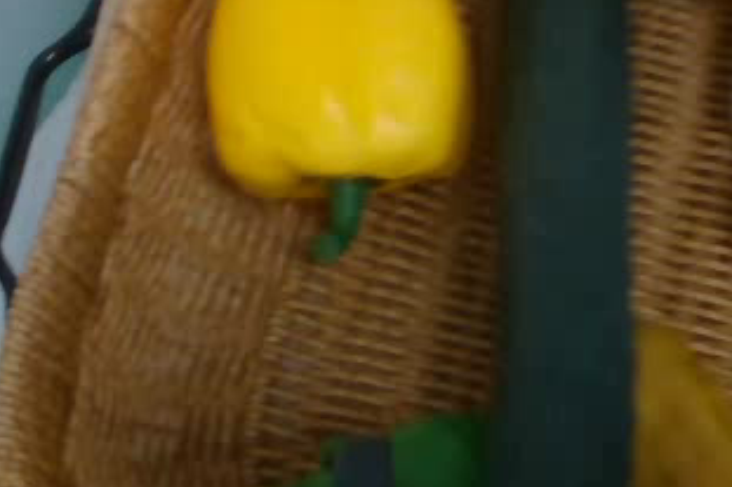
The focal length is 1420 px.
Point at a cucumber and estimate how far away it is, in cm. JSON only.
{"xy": [561, 427], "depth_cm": 32.4}
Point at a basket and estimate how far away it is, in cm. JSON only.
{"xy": [184, 358], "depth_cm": 42.1}
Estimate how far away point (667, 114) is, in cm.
44.6
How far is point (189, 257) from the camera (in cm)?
42.5
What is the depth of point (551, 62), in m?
0.392
